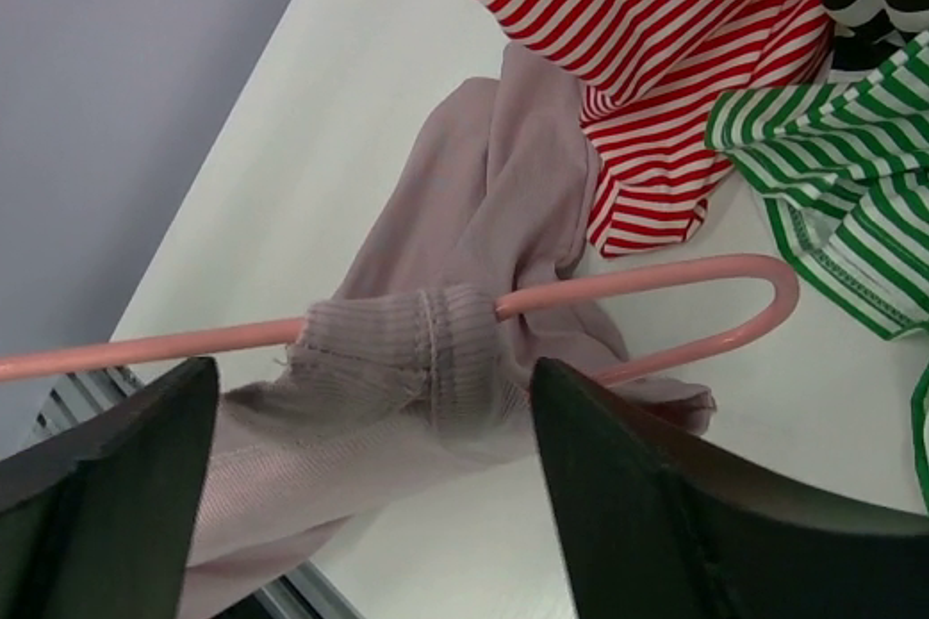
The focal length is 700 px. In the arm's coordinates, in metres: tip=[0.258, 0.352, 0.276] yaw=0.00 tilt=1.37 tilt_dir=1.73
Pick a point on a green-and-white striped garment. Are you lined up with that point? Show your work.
Green-and-white striped garment: pixel (842, 161)
Spot straight below the gripper: (417, 395)
Offset right in the image ≈ 0.098 m
Offset up in the image ≈ 0.135 m
Image right, in the arm's axes = (cos(yaw), sin(yaw)) = (cos(0.00), sin(0.00)) = (1.000, 0.000)
Image up, in the arm's axes = (-sin(yaw), cos(yaw)) = (0.000, 1.000)
Move = offset right × image right + offset up × image up = 0.098 × (1.000, 0.000) + 0.135 × (0.000, 1.000) = (0.098, 0.135) m
Target = tip + move = (0.258, 0.352) + (0.098, 0.135) = (0.356, 0.487) m
Length of the move = √(0.098² + 0.135²) = 0.167 m
Lined up (within 0.02 m)? 0.167 ≥ 0.02, so no
